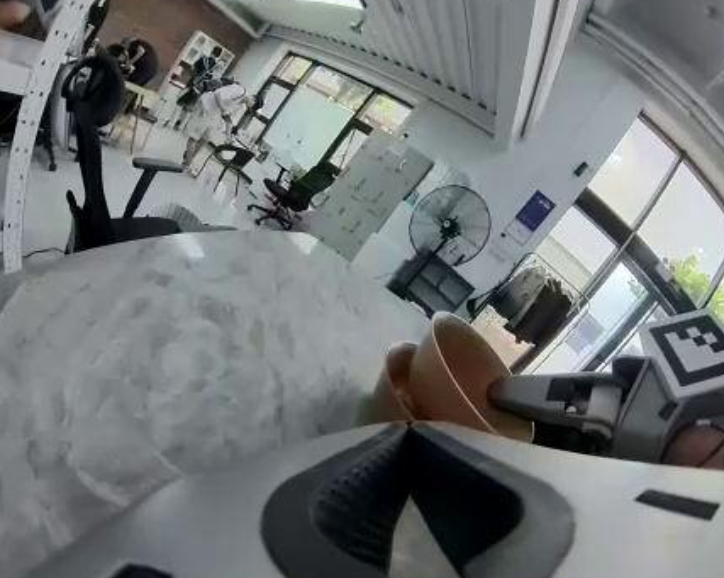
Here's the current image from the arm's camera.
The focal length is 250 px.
* **extra camera distance the spot at pixel <480, 104> compared to the spot at pixel <504, 419>:** 2.6m
* **extra camera distance the spot at pixel <273, 112> compared to the spot at pixel <445, 73>:** 1.9m
* **extra camera distance the spot at pixel <385, 117> compared to the spot at pixel <589, 166>:** 1.4m
